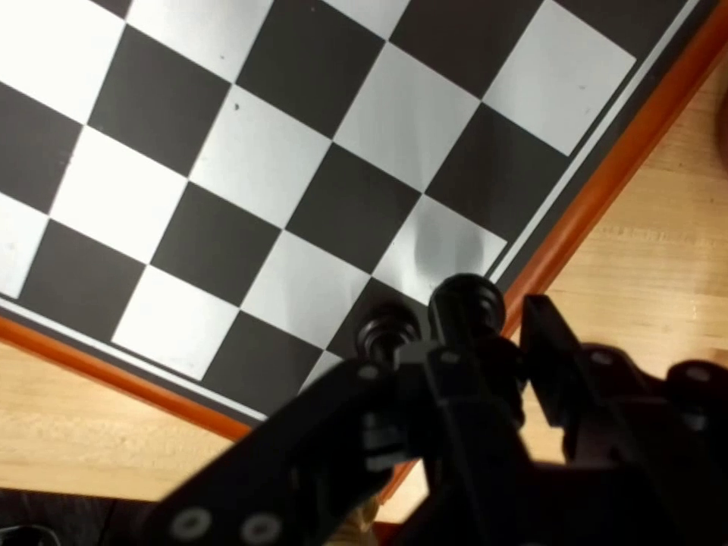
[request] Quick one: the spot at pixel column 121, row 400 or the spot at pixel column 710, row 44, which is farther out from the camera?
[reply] The spot at pixel column 121, row 400.
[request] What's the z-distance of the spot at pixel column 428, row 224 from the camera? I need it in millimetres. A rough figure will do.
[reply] Around 216mm.
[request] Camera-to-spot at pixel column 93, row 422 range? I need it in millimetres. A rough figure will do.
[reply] Around 282mm.
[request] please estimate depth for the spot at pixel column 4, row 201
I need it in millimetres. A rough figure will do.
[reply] Around 220mm.
